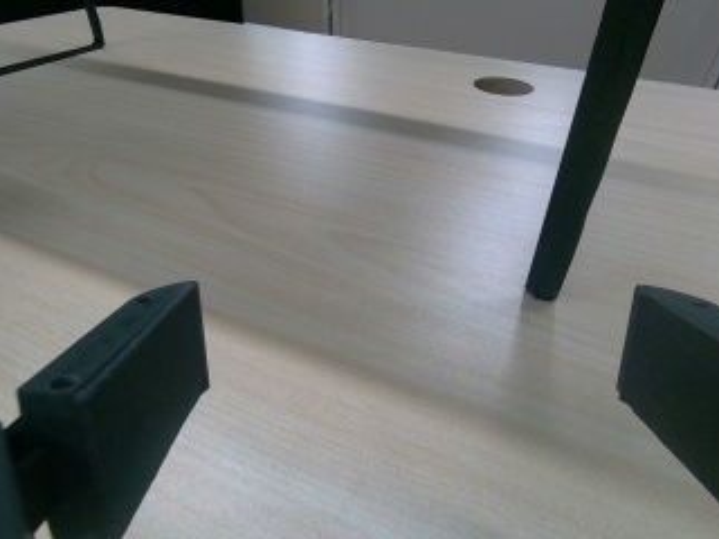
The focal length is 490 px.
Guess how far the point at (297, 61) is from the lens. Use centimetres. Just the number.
56.3
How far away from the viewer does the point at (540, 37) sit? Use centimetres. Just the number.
159.9
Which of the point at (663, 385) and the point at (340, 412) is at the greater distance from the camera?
point at (340, 412)
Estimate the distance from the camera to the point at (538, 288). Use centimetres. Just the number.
24.6
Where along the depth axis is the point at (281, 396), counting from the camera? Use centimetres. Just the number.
20.2
